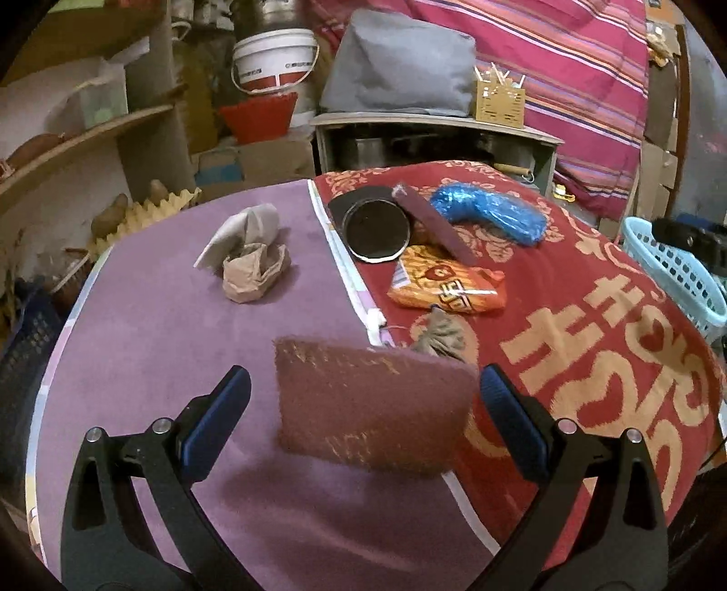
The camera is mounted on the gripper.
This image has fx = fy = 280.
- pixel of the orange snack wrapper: (448, 283)
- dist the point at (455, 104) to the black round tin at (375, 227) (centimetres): 72.4
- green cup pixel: Green cup not visible.
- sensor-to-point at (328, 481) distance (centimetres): 11.2
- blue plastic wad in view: True.
